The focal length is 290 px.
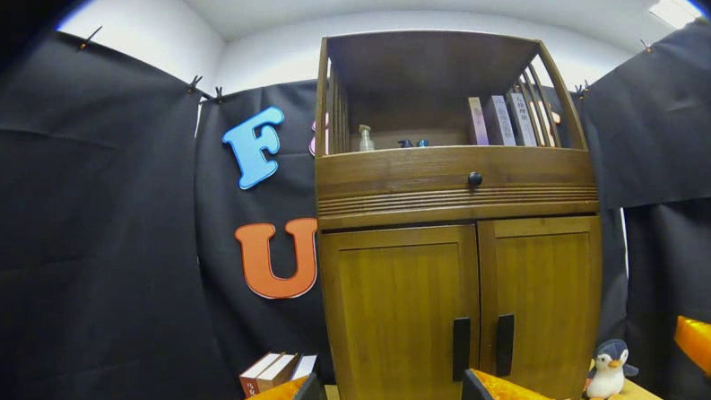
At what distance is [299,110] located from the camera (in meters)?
1.076

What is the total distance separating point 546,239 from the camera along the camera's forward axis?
425 millimetres

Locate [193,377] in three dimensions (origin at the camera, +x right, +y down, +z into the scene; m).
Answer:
(-0.570, 0.606, 0.660)

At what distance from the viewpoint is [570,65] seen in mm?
1083

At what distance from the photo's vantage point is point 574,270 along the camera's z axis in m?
0.402

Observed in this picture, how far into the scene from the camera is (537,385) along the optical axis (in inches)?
14.42

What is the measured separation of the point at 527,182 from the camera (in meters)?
0.446

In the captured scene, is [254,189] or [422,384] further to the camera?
[254,189]

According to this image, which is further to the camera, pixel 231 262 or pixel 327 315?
pixel 231 262

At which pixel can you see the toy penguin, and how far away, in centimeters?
(609, 372), 38.6 centimeters

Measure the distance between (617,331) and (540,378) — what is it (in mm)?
940

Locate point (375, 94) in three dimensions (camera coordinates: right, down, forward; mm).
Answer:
(53, -394, 882)

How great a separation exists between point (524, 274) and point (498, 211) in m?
0.138

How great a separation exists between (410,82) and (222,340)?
1.192 m

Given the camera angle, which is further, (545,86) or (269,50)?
(269,50)

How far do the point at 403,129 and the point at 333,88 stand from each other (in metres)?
0.298

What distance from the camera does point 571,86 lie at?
3.462ft

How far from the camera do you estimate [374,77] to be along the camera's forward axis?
78.8 cm
